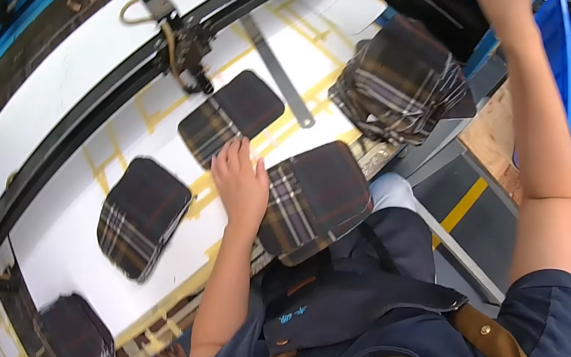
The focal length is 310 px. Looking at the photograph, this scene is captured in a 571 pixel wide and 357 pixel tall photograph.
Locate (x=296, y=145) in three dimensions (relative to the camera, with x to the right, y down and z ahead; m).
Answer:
(0.020, -0.058, 0.544)

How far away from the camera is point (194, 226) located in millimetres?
525

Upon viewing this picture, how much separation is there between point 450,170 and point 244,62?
1058 millimetres

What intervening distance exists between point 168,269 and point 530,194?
57.1 centimetres

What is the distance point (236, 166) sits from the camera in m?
0.507

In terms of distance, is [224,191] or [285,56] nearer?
[224,191]

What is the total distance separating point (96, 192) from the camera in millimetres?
537

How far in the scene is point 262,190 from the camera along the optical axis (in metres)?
0.508

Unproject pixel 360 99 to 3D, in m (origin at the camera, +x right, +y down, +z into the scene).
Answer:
(0.127, -0.133, 0.495)

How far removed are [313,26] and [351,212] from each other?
0.399 metres

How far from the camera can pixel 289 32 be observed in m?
0.601

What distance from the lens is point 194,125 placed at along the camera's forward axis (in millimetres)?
574

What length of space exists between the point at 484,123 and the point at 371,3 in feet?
1.232

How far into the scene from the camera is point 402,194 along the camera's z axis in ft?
2.493

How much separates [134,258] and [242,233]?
0.213 m

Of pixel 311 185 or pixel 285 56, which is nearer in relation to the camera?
pixel 311 185

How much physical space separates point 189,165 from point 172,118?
0.107 meters

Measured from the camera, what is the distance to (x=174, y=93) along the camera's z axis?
607 millimetres

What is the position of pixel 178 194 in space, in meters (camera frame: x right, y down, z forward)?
(-0.191, 0.033, 0.522)

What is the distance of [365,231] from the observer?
74.0cm
